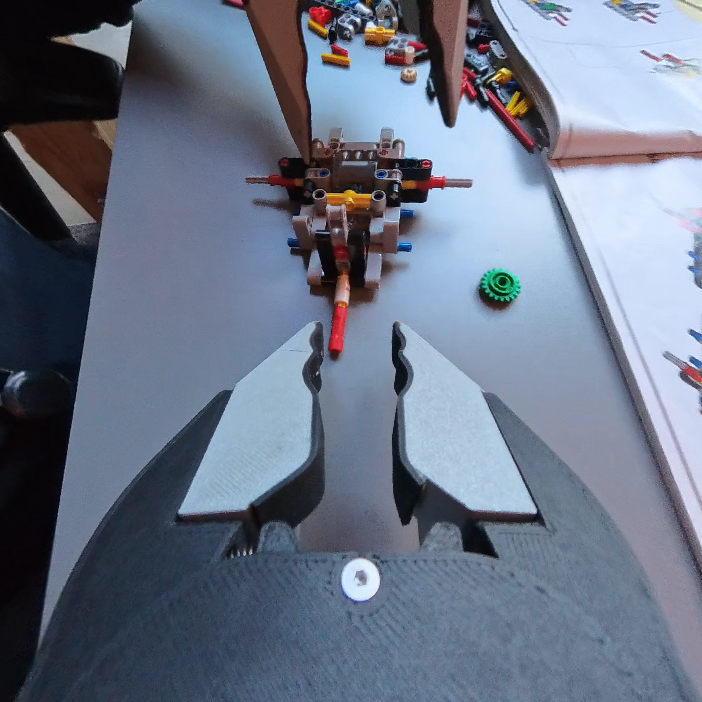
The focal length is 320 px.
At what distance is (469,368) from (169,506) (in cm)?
14.3

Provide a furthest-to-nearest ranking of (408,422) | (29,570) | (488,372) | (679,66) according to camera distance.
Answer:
(679,66) → (29,570) → (488,372) → (408,422)

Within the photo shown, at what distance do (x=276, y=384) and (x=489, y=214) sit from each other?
180 millimetres

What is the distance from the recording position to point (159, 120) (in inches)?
9.56

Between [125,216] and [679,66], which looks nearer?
[125,216]

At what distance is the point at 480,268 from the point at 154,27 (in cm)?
34.5

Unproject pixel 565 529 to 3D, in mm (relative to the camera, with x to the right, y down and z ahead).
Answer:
(41, 34, 59)

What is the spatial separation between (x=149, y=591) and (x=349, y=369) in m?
0.124

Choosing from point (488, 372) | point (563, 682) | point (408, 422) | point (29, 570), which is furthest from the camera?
point (29, 570)

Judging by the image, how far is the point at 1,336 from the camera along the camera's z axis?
0.189 m

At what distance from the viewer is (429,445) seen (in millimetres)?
76

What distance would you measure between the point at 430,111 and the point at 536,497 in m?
0.273

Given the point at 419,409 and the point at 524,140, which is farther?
the point at 524,140

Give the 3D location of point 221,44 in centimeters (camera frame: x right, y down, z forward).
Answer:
(-10.6, -25.3, 27.6)

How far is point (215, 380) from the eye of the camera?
0.168m

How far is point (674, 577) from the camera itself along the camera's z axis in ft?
0.421

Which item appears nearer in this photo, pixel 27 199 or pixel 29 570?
pixel 29 570

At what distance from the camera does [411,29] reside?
0.192m

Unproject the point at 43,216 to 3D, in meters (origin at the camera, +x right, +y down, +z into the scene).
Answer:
(-0.376, -0.164, 0.412)

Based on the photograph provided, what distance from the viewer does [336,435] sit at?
0.156 m

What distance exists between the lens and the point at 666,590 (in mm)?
127

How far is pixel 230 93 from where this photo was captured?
0.828 feet

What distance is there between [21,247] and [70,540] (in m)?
0.205
